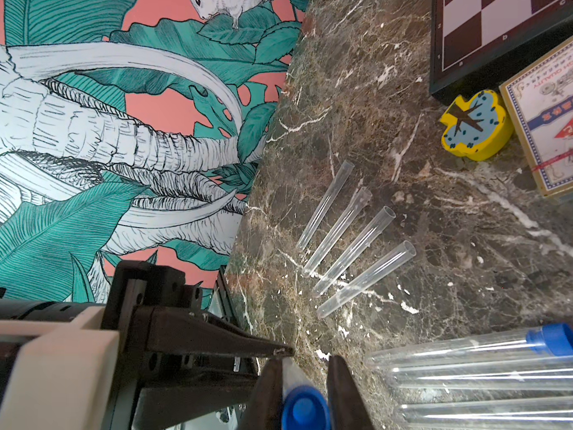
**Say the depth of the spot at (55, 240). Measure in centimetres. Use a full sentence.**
The camera's distance to the spot at (55, 240) comes out to 65.7 centimetres.

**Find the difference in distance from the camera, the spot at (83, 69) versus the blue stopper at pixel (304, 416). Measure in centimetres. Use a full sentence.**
From the viewpoint, the spot at (83, 69) is farther than the blue stopper at pixel (304, 416) by approximately 51.3 centimetres.

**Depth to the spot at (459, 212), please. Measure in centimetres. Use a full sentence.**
From the viewpoint of this photo, the spot at (459, 212) is 22.2 centimetres away.

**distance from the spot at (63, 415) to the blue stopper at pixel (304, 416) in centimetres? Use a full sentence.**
The distance of the spot at (63, 415) from the blue stopper at pixel (304, 416) is about 6.5 centimetres.

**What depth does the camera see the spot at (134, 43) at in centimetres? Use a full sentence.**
Measured from the camera, the spot at (134, 43) is 60.6 centimetres away.

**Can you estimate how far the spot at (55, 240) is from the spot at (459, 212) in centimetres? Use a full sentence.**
Taking depth into account, the spot at (459, 212) and the spot at (55, 240) are 79.1 centimetres apart.

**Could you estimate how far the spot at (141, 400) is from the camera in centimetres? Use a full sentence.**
The scene depth at the spot at (141, 400) is 14.1 centimetres.

